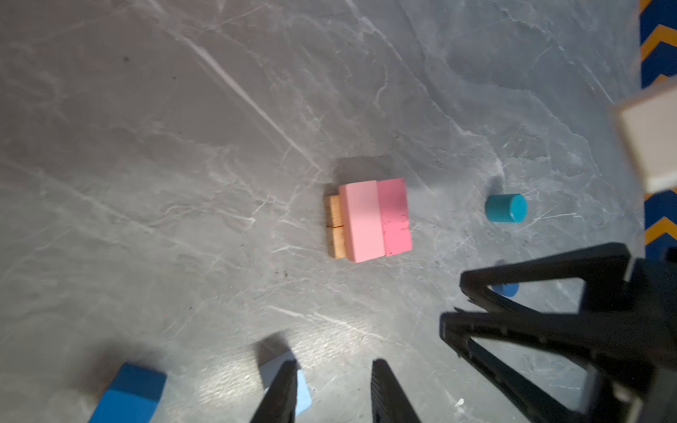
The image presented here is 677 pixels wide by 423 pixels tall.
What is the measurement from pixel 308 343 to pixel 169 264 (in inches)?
4.92

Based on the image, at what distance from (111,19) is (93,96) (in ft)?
0.16

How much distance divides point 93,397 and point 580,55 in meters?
0.65

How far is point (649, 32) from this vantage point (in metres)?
0.52

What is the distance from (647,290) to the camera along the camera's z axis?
0.381 feet

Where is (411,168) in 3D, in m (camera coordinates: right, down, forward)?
(0.074, -0.040, 0.280)

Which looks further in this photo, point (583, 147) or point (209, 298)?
point (583, 147)

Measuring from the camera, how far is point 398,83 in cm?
27.3

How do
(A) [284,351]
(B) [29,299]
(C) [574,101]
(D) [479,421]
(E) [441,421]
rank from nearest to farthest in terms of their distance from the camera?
(B) [29,299] < (A) [284,351] < (E) [441,421] < (D) [479,421] < (C) [574,101]

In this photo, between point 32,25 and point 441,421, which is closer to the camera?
point 32,25

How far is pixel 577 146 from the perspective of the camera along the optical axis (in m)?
0.41

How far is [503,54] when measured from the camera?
337 mm

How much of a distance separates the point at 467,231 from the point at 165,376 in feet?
1.01

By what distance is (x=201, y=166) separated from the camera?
0.20 meters

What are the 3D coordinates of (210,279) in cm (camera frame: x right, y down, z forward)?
(-9.6, 4.8, 20.2)

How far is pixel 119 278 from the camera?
0.18 meters

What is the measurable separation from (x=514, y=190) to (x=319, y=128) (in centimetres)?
26.3

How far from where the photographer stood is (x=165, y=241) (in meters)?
0.19

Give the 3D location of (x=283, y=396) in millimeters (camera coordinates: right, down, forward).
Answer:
(-15, 48, 74)

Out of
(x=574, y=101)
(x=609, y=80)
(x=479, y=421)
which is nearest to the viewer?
(x=479, y=421)

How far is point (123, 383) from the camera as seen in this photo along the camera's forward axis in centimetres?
16.2

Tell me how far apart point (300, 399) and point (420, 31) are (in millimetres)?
334

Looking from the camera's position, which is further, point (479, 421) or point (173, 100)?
point (479, 421)
